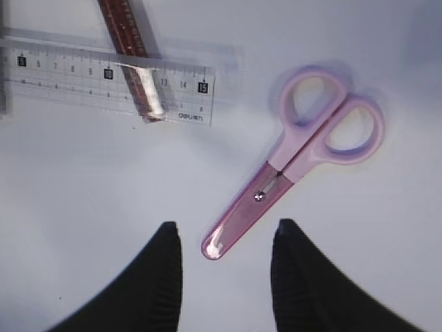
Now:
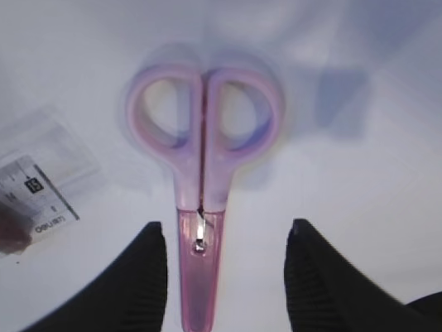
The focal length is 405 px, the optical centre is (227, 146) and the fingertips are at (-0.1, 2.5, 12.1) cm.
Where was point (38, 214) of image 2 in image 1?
[189, 106]
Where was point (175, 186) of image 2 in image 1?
[276, 146]
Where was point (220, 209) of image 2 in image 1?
[293, 180]
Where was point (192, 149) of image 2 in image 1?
[306, 133]
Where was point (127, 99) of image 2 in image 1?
[290, 77]
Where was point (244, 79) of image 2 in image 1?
[370, 113]
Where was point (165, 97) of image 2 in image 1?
[312, 90]
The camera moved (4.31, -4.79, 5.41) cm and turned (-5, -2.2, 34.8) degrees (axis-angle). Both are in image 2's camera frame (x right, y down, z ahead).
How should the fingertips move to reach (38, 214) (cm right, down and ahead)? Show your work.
Same point in image 1: (189, 106)
Lens distortion: small
Corrected for the turn = (189, 106) rotated by (5, 2.2, -34.8) degrees = (177, 97)
Shift in x = 177 − 38 = 139 px
Pixels from centre = 177 − 227 = -50 px
Depth = (focal length × move right − pixels from centre × move ahead) / shift = (405 × 4.31 − (-50) × 5.41) / 139 = (1745.55 − (-270.5)) / 139 = 2016.05 / 139 = 14.5 cm
Right of the camera = (x − centre x) × depth / focal length = (38 − 227) × 14.5 / 405 = -6.8 cm
Down from the camera = (y − centre y) × depth / focal length = (214 − 146) × 14.5 / 405 = 2.4 cm
Offset = (right, down, depth) − fingertips = (-6.8, 2.4, 14.5) − (-0.1, 2.5, 12.1) = (-6.7, -0.1, 2.4) cm
Between the fingers? no
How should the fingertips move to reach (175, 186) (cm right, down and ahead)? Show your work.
Same point in image 1: (276, 146)
Lens distortion: small
Corrected for the turn = (276, 146) rotated by (5, 2.2, -34.8) degrees = (272, 80)
Shift in y = 80 − 186 = -106 px
Pixels from centre = 80 − 146 = -66 px
Depth = (focal length × move down − pixels from centre × move ahead) / shift = (405 × (-4.79) − (-66) × 5.41) / (-106) = (-1939.95 − (-357.06)) / (-106) = -1582.89 / (-106) = 14.9 cm
Right of the camera = (x − centre x) × depth / focal length = (175 − 227) × 14.9 / 405 = -1.9 cm
Down from the camera = (y − centre y) × depth / focal length = (186 − 146) × 14.9 / 405 = 1.5 cm
Offset = (right, down, depth) − fingertips = (-1.9, 1.5, 14.9) − (-0.1, 2.5, 12.1) = (-1.8, -1.0, 2.8) cm
Between the fingers? no
